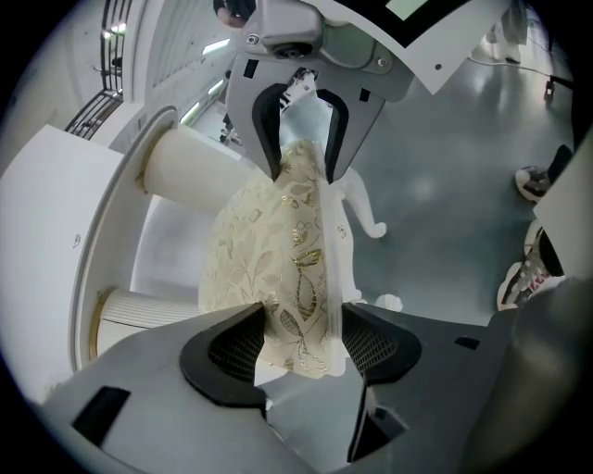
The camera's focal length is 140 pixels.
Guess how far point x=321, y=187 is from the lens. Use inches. 4.5 in
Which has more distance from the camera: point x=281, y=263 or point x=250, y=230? Point x=250, y=230
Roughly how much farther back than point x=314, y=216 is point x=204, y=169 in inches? 13.1 in
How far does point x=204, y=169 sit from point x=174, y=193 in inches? 5.7 in
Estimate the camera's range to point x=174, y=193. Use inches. 16.2 in
